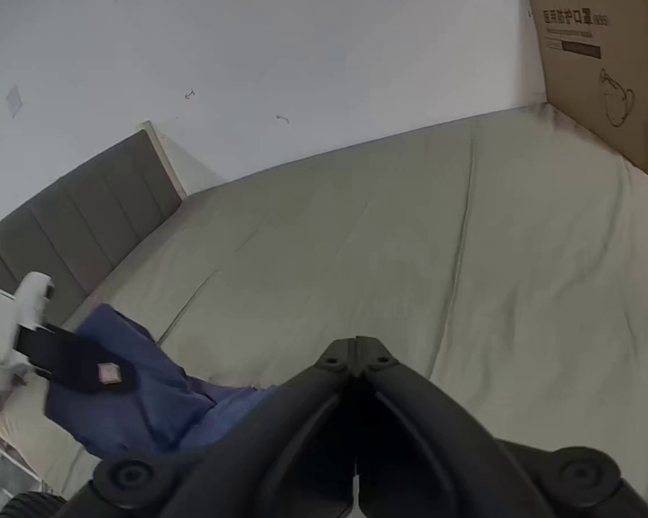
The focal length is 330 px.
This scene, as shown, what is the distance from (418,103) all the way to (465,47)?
0.248m

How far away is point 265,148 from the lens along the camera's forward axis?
1.173 meters

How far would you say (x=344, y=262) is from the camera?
0.549 metres

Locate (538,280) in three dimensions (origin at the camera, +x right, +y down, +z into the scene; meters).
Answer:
(0.271, 0.036, 0.356)

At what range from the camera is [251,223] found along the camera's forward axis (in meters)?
0.827

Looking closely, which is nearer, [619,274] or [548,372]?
[548,372]

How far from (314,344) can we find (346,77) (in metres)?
0.881

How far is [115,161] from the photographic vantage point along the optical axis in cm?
102.3

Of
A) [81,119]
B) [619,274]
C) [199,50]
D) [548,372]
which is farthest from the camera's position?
[81,119]

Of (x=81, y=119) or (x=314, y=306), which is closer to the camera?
(x=314, y=306)

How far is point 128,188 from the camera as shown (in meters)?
1.079

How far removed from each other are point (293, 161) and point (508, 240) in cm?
90.8

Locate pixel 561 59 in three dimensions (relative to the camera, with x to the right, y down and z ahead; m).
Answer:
(0.660, -0.533, 0.616)

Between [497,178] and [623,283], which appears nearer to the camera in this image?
[623,283]

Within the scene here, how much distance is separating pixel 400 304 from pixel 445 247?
0.416ft

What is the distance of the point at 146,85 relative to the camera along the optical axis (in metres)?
1.094

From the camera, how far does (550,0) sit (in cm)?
52.2

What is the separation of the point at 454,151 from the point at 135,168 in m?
1.144

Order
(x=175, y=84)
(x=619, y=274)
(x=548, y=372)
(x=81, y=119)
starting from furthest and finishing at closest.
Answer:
(x=81, y=119) → (x=175, y=84) → (x=619, y=274) → (x=548, y=372)

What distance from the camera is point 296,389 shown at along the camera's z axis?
85mm

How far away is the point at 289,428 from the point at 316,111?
1.116 metres

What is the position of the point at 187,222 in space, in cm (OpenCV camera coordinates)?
(-47.1, -11.5, 105.5)

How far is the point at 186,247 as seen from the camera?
86.8 centimetres
